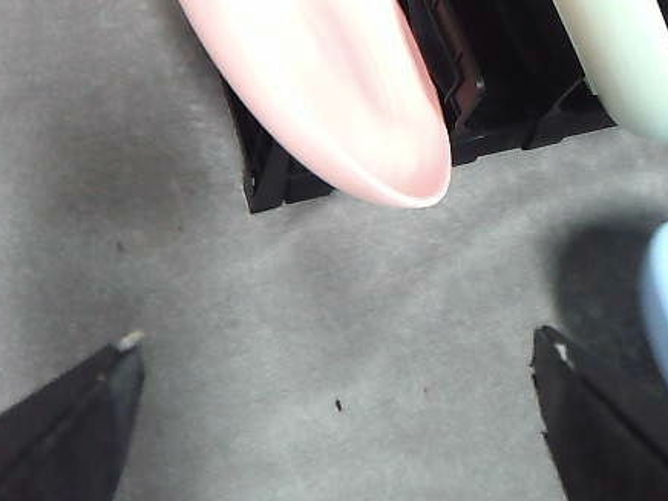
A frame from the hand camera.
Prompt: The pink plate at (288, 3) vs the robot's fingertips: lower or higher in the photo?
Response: higher

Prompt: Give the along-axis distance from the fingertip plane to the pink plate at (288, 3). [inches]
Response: 7.9 inches

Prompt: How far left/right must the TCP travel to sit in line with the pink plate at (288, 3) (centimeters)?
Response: left: 2.3 centimeters

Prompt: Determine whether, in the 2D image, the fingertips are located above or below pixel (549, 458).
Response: above

